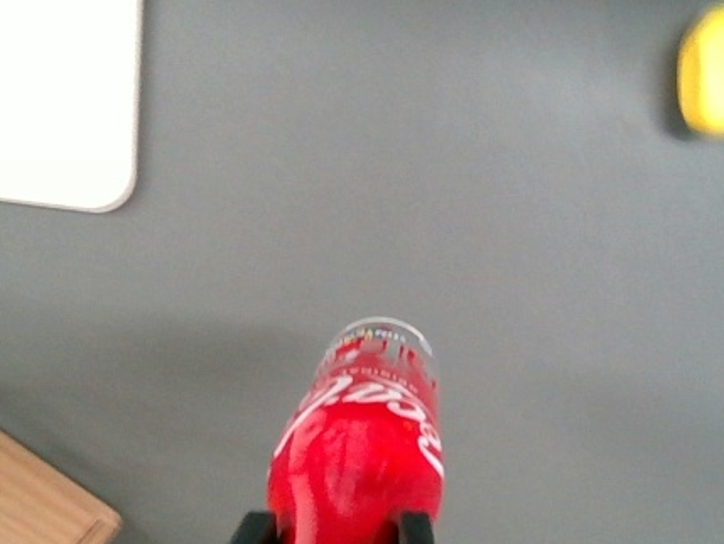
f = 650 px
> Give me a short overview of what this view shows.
A red can with white lettering is at the bottom of the view, over a plain grey surface. Part of a white object with a rounded corner is at the top left, and part of a yellow object is at the top right. A corner of something with a wood-like look shows at the bottom left.
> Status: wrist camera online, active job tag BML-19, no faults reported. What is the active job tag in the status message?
BML-19
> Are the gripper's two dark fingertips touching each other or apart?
Apart
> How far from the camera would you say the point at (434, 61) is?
52.4 centimetres.
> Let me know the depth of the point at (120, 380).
57.4 centimetres.
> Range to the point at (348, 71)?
52.9 centimetres.
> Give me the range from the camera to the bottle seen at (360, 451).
15.2 centimetres.
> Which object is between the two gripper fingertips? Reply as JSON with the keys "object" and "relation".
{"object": "red Coca-Cola can", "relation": "between the gripper fingertips"}
